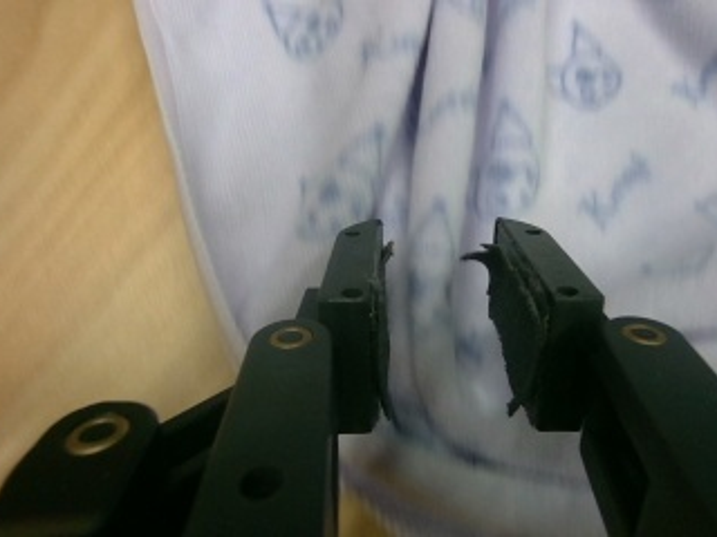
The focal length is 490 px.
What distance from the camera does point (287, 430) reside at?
57mm

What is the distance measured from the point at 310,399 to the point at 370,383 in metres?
0.018

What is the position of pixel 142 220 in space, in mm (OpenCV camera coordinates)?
(-54, -12, 128)

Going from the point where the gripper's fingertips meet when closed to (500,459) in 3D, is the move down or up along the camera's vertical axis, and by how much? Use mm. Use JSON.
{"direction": "down", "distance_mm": 34}

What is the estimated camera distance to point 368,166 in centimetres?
10.7

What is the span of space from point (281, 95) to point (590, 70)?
0.250 ft

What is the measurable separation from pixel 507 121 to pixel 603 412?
0.067m

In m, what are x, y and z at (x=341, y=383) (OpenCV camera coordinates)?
(-0.002, 0.019, 0.079)

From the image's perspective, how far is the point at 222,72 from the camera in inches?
4.73

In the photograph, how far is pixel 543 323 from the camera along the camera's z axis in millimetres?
73

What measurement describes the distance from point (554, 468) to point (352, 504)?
0.127 feet

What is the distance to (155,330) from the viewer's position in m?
0.120

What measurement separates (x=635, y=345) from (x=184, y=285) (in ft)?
0.326

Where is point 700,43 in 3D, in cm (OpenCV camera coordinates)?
(8.7, -5.8, 11.6)

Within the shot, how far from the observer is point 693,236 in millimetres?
100

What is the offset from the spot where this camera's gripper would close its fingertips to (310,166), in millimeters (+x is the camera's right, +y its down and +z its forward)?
(-31, -25, 0)

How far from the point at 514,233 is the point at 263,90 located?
6.9 centimetres

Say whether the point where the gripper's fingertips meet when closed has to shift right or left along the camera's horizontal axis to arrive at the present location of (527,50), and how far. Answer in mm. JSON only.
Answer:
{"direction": "right", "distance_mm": 19}

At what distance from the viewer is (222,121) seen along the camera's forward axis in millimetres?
116

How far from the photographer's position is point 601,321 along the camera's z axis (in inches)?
2.81

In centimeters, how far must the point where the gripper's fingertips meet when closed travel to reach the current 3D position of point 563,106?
5.0

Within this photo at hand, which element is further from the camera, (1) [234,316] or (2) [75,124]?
(2) [75,124]

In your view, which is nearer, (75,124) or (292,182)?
(292,182)

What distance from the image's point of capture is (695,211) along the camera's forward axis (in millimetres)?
102
